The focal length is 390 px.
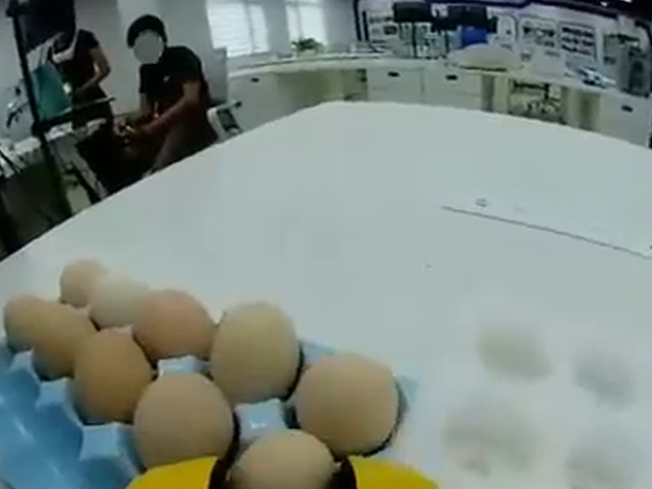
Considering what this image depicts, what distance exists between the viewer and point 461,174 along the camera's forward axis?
46.4 centimetres

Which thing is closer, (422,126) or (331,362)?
(331,362)

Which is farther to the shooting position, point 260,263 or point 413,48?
point 413,48

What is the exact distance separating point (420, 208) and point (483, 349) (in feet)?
0.74

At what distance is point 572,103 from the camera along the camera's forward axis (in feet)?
7.15

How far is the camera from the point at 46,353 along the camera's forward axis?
0.512 ft

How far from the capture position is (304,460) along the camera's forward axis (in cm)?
10.5

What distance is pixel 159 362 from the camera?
0.527ft

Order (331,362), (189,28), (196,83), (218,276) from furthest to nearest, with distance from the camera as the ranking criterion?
1. (189,28)
2. (196,83)
3. (218,276)
4. (331,362)

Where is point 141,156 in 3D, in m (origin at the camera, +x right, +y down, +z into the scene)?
(-0.912, -0.467, 1.750)

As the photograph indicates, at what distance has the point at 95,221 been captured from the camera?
1.428ft

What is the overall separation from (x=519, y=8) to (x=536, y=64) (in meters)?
4.34

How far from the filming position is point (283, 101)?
3.00m

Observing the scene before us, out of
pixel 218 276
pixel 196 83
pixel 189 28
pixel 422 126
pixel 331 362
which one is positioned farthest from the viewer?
pixel 189 28

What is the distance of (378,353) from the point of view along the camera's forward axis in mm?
213

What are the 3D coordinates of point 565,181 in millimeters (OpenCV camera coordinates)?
(323, -91, 443)

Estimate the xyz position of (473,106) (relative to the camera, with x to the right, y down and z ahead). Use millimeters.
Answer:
(979, -912, 2289)

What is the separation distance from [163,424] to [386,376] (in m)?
0.09

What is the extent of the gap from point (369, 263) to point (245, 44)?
615.7 centimetres

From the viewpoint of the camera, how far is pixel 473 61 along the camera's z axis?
2.24 metres

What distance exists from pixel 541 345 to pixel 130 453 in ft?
0.64

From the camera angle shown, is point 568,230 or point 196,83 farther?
point 196,83

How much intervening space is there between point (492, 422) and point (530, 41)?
6.70 m
